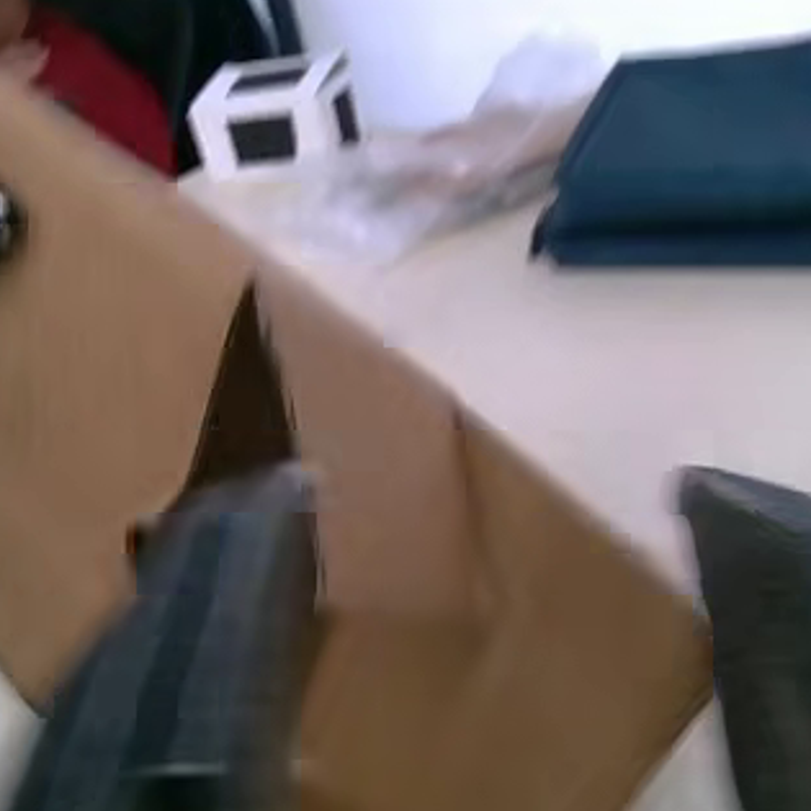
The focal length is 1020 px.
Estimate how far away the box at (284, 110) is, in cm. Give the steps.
Real size ≈ 13.6 cm
Endpoints: (191, 127), (353, 99)
Apparent size = √((353 − 191)² + (127 − 99)²) = 164 px
Distance from the camera = focal length × real size / apparent size = 1020 × 13.6 / 164 = 84.6 cm
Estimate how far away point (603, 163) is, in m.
0.508
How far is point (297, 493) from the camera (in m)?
0.089
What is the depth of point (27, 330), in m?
0.160
